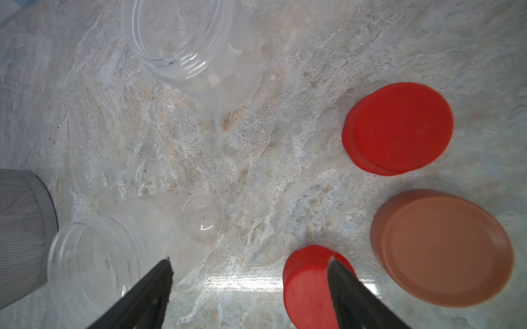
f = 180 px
jaws-to-red lid at pixel [398, 129] translation: 112 mm to the right / 47 mm up / 77 mm forward
fingertip distance (the brown lid at pixel [442, 246]): 153 mm
the smaller jar at pixel [211, 28] lateral side vs the fingertips: Left
tool tip to the smaller jar at pixel [211, 28] along axis: 78 mm
